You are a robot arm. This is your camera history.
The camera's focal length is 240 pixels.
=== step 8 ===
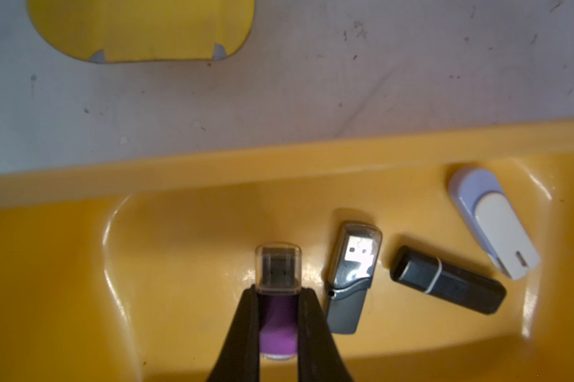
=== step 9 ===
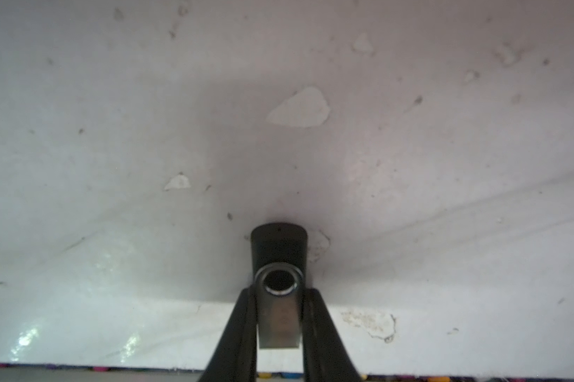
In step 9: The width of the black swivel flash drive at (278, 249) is 0.02 m.
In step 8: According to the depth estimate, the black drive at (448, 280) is 0.11 m from the camera.
